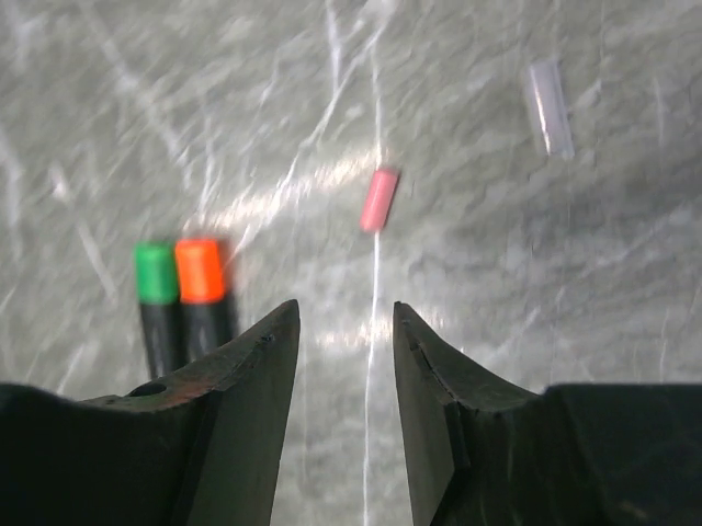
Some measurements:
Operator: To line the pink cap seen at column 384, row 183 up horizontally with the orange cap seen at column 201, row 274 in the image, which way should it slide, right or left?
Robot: left
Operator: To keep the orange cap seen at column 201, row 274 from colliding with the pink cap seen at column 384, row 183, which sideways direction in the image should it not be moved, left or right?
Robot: right
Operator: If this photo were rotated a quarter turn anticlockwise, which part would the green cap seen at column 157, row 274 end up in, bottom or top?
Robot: bottom
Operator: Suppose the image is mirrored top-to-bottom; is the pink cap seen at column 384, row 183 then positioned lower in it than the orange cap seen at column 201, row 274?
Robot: yes
